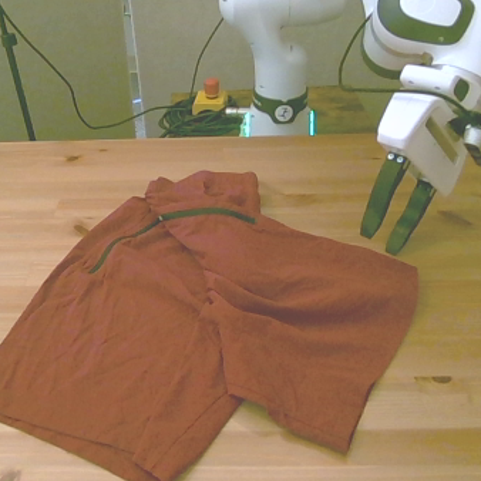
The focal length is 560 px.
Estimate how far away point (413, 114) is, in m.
0.606
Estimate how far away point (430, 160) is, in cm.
66.3
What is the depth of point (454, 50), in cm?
65.9
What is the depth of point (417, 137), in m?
0.622
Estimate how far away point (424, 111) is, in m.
0.604
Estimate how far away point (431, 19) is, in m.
0.648
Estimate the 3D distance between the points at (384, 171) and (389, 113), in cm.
6.9
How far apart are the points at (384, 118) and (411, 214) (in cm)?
15.7
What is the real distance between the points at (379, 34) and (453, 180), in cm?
21.3
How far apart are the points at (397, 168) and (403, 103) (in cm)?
7.4
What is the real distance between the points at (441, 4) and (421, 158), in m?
0.180
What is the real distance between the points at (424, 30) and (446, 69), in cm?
5.2
